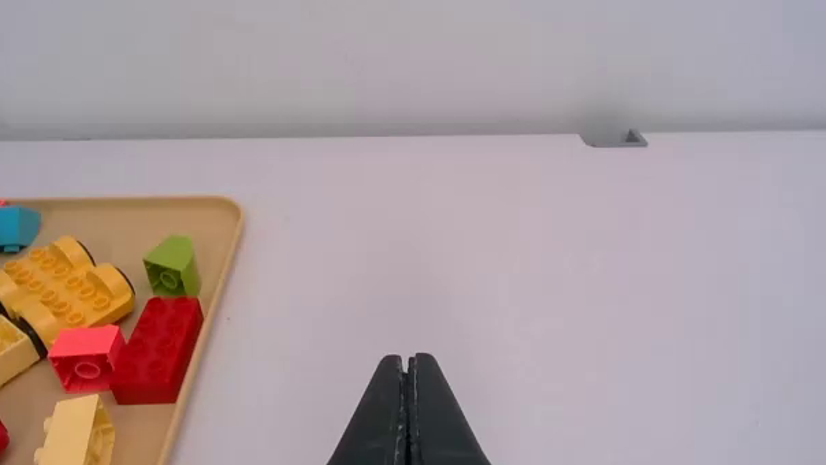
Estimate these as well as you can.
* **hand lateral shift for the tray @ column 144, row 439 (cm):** 13 left
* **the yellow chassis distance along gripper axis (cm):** 21
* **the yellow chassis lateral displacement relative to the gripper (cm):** 21 left
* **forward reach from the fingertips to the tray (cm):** 12
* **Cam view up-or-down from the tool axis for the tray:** down
